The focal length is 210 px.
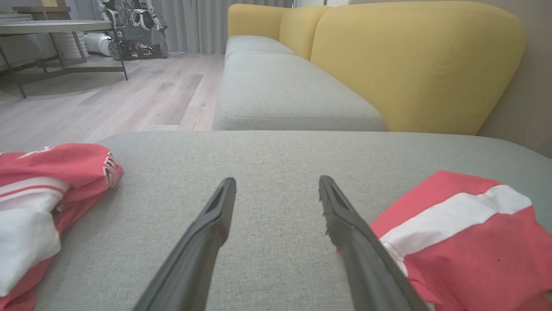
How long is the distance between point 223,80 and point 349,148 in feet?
2.34

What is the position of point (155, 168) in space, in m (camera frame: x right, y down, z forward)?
(-0.181, 0.006, 0.311)

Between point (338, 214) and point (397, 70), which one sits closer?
point (338, 214)

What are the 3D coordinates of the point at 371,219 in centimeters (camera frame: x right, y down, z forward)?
(11.5, 6.7, 25.4)

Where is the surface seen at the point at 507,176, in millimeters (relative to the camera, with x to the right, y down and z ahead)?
(419, 22, 361)

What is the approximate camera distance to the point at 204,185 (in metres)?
0.28

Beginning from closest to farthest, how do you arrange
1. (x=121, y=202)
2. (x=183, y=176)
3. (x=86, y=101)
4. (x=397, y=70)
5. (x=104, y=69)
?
(x=121, y=202), (x=183, y=176), (x=397, y=70), (x=86, y=101), (x=104, y=69)

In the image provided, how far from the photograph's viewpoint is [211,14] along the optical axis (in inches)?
122.66

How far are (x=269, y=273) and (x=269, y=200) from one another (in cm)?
9.1

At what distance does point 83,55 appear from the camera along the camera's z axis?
7.612 feet

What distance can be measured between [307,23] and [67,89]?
1961 mm

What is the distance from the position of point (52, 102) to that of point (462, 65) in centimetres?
222.1

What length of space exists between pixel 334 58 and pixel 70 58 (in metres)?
2.92

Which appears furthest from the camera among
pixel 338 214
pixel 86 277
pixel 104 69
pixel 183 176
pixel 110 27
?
pixel 104 69

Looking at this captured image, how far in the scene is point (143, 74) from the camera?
2107mm

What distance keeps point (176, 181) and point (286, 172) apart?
157 millimetres

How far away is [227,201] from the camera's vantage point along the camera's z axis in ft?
0.30

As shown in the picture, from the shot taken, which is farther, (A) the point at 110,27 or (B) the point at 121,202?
(A) the point at 110,27

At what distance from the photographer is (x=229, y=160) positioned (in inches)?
13.24

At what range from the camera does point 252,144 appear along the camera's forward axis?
0.39 m

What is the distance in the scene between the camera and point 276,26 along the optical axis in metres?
2.50

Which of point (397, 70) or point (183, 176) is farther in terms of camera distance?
point (397, 70)

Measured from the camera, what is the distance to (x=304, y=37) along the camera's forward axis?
5.368 feet
